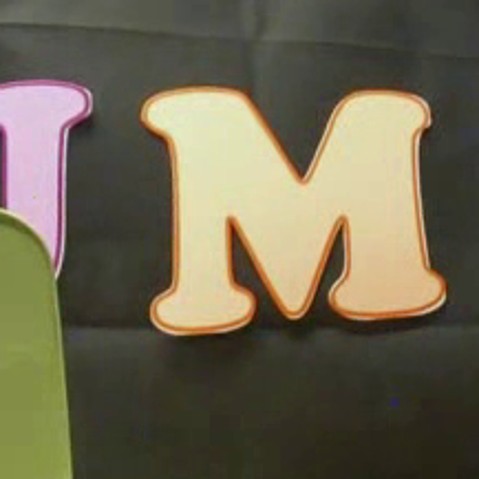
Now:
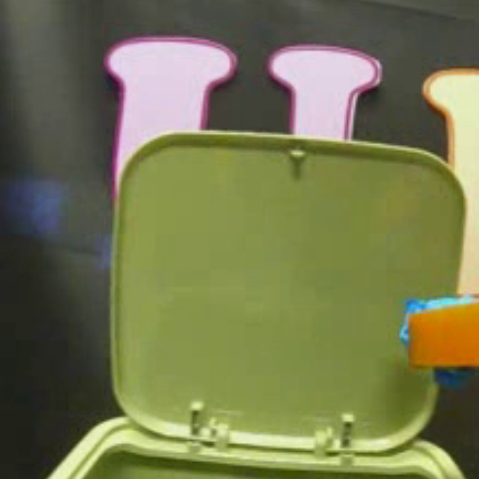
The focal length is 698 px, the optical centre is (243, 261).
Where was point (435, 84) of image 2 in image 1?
[155, 108]
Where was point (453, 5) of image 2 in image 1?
[176, 21]
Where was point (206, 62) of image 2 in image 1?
out of view
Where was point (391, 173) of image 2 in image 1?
out of view
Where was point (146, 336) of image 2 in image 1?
out of view
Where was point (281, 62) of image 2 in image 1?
out of view
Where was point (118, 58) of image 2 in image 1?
out of view
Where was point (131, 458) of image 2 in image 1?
out of view
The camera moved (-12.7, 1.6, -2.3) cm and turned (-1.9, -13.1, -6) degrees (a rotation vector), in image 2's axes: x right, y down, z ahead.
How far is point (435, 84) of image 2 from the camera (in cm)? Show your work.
Same point in image 1: (155, 108)
Lens distortion: too large to triangulate
Depth by eye ≈ 74.3 cm
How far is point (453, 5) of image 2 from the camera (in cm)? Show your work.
Same point in image 1: (176, 21)
Lens distortion: too large to triangulate
Depth by eye ≈ 74.6 cm
